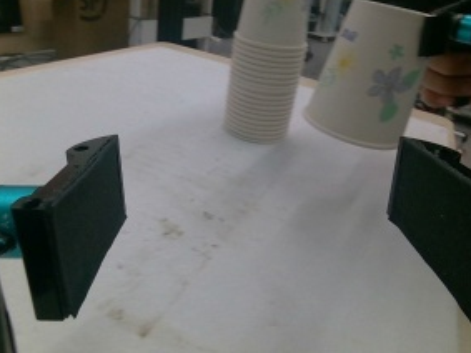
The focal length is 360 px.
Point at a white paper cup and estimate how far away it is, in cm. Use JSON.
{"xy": [363, 99], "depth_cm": 22.0}
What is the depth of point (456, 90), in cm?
28.8
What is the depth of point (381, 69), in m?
0.211
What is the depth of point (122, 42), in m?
2.647
